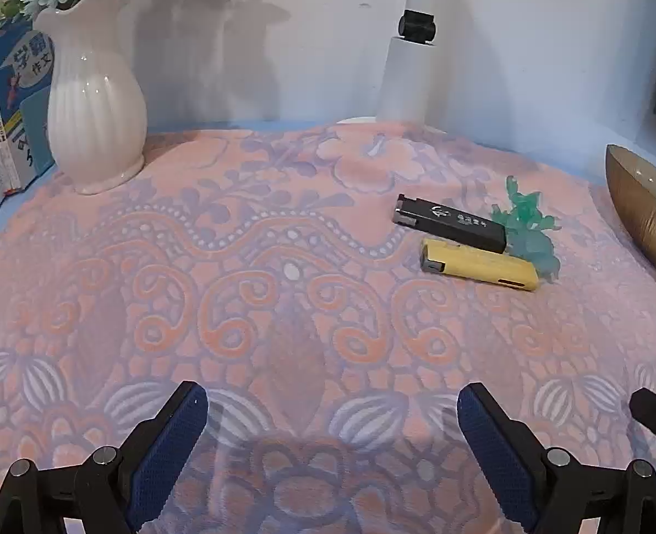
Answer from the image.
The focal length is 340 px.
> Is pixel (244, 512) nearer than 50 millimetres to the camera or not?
nope
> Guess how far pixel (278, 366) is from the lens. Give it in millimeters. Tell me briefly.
Depth: 140 millimetres.
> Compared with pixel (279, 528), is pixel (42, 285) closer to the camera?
nope
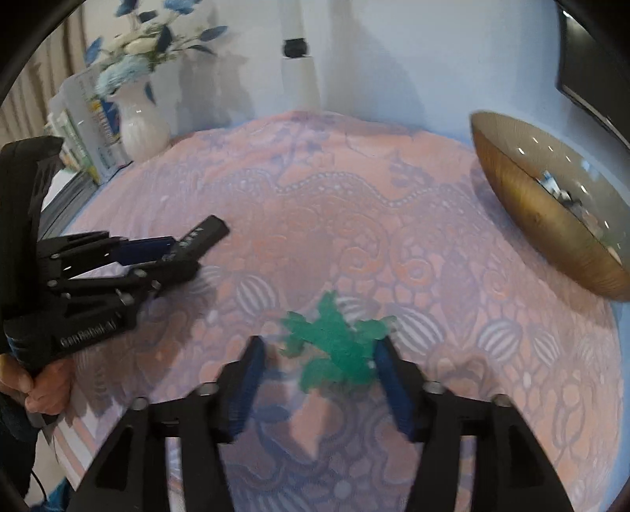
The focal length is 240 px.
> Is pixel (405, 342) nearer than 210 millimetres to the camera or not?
yep
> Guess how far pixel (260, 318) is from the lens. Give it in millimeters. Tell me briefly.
Depth: 137 millimetres.
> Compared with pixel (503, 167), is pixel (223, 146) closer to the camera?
nope
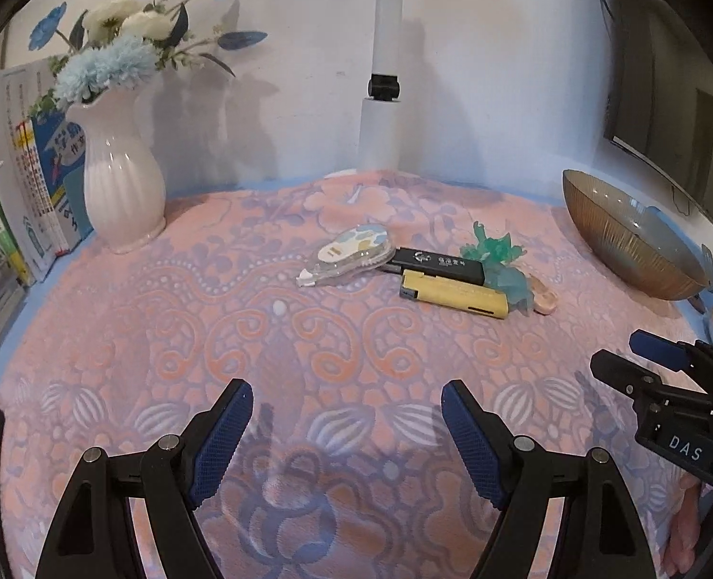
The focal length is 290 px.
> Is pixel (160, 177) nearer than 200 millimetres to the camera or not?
nope
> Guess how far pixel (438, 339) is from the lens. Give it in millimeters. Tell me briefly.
Depth: 175 millimetres.
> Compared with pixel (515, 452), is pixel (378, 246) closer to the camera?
nope
